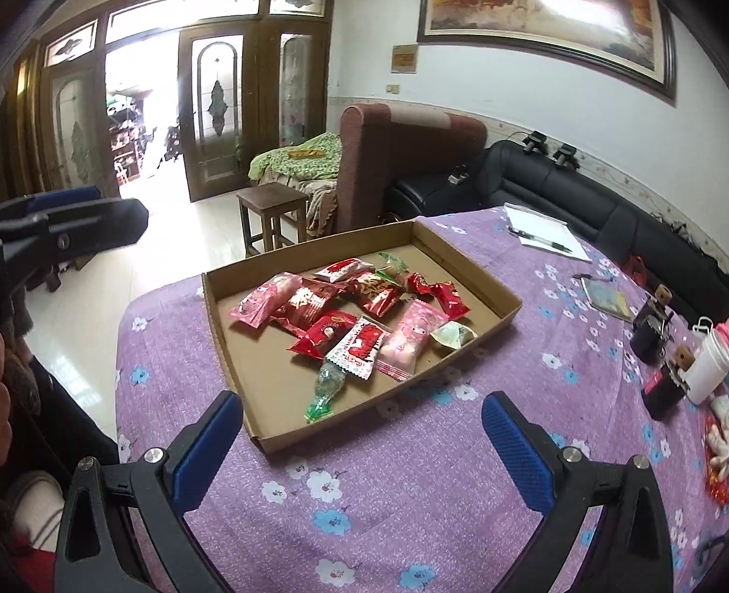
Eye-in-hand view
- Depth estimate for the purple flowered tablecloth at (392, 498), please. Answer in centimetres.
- roughly 16.4 centimeters
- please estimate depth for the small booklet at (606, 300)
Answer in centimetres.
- roughly 36.6 centimeters
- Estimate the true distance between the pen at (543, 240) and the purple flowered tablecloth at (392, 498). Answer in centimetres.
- roughly 55.1 centimeters
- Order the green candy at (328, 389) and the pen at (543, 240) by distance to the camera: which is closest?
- the green candy
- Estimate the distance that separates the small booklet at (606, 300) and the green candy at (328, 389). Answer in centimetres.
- roughly 47.9 centimeters
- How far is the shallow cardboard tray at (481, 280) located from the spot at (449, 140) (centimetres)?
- roughly 143.6 centimeters
